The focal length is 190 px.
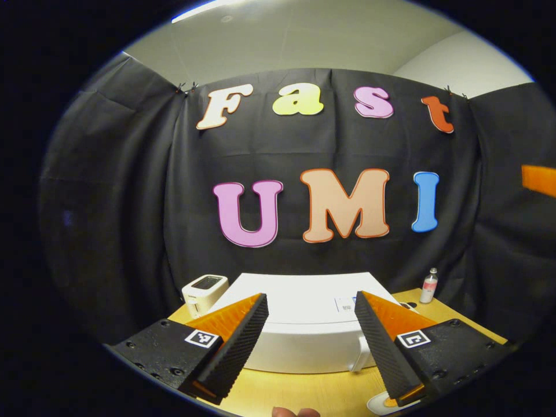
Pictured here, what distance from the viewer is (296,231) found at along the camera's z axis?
70.6 cm

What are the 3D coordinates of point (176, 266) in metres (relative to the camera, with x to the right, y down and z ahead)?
(-0.523, 0.317, 0.791)

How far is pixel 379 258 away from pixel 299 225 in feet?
1.242

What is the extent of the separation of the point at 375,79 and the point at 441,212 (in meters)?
0.896

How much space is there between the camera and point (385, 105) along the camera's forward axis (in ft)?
2.203

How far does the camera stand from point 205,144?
0.812 metres

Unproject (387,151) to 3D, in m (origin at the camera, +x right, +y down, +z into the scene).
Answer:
(0.460, -0.287, 0.664)

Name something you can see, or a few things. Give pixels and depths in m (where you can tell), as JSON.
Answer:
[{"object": "white microwave", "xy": [310, 325], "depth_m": 0.263}, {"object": "small bottle", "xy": [429, 285], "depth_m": 0.489}, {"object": "wooden table", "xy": [310, 391]}]

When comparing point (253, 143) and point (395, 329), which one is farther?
point (253, 143)

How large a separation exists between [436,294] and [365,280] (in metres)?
0.717

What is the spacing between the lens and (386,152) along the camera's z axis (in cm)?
66.5

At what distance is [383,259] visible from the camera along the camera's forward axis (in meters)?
0.663

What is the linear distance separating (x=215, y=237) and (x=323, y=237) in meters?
0.453

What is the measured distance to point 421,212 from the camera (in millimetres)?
627

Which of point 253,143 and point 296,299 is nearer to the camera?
point 296,299

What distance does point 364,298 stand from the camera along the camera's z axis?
12.5cm

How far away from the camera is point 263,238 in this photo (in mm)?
727

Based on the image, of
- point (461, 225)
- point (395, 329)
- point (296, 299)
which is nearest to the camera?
point (395, 329)
